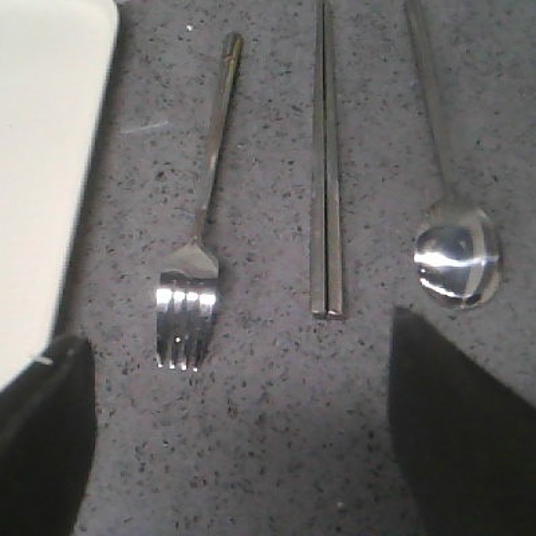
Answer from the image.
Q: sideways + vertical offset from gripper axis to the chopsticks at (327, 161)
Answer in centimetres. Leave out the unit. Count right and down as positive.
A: 4.1, 2.2
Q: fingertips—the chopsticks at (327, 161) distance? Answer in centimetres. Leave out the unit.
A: 20.8
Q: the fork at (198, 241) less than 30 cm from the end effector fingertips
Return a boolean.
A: True
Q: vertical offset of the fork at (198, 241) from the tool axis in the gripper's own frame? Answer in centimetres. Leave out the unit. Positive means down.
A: 4.9
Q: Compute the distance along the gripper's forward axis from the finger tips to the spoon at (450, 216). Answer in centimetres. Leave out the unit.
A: 17.8
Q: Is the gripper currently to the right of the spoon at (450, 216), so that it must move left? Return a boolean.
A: False
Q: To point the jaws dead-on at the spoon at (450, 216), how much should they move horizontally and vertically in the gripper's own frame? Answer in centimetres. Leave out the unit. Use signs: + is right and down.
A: 9.3, 4.1
